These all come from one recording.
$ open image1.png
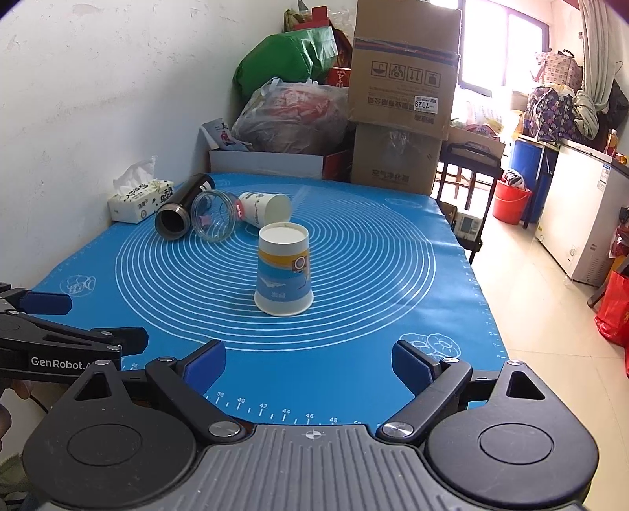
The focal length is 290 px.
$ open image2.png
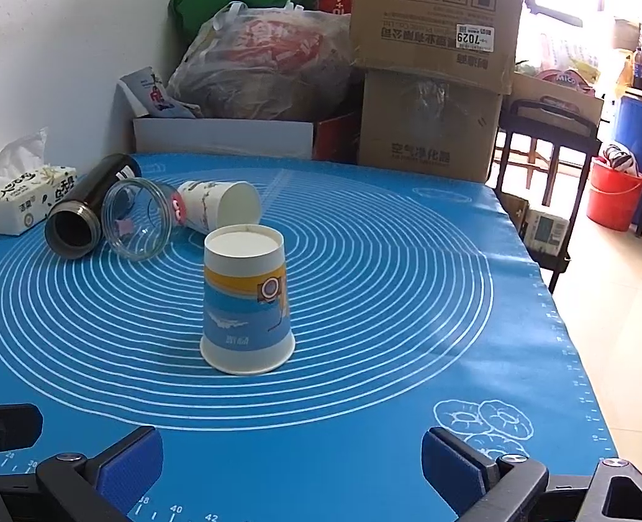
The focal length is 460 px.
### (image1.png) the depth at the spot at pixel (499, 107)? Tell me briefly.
Estimated at 67.4 centimetres.

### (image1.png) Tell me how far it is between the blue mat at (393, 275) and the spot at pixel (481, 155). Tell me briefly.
Roughly 60.6 centimetres in a straight line.

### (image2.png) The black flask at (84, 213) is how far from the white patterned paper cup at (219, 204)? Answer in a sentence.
They're about 13.9 centimetres apart.

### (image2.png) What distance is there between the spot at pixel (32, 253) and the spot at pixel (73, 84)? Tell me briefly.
Straight line: 36.8 centimetres.

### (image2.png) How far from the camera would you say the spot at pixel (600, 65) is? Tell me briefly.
About 74.5 centimetres from the camera.

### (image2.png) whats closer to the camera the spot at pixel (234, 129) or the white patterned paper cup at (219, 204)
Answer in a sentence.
The closer one is the white patterned paper cup at (219, 204).

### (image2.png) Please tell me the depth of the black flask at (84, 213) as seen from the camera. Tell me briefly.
Roughly 42.5 centimetres from the viewpoint.

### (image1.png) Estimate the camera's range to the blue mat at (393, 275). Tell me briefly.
40.7 centimetres.

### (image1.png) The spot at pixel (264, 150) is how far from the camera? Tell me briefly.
80.0 centimetres from the camera.

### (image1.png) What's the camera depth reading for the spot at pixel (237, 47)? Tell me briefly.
Estimated at 79.4 centimetres.

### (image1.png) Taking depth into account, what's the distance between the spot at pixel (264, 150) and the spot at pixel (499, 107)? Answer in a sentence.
They're about 75.5 centimetres apart.

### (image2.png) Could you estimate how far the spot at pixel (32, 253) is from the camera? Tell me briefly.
Around 46.1 centimetres.

